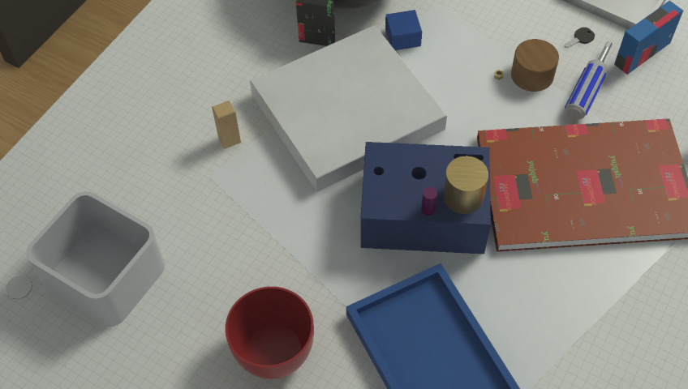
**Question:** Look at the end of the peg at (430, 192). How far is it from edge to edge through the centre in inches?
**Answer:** Around 0.5 inches.

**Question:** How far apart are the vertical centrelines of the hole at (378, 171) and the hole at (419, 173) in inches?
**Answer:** Around 1.5 inches.

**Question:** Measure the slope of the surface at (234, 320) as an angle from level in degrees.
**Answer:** Around 85°.

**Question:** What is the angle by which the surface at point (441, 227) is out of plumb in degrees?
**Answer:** Around 0°.

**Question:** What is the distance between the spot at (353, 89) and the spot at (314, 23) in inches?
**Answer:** Around 3.8 inches.

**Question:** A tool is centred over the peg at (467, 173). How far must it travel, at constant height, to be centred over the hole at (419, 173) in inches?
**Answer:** Around 1.9 inches.

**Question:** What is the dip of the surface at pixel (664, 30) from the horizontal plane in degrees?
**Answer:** Around 89°.

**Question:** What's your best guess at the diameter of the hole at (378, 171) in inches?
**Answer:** Around 0.4 inches.

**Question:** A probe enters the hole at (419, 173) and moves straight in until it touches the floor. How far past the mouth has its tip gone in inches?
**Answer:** Around 0.7 inches.

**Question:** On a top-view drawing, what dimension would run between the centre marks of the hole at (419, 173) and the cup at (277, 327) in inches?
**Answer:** Around 8.3 inches.

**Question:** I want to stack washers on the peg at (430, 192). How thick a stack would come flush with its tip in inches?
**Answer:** Around 1.1 inches.

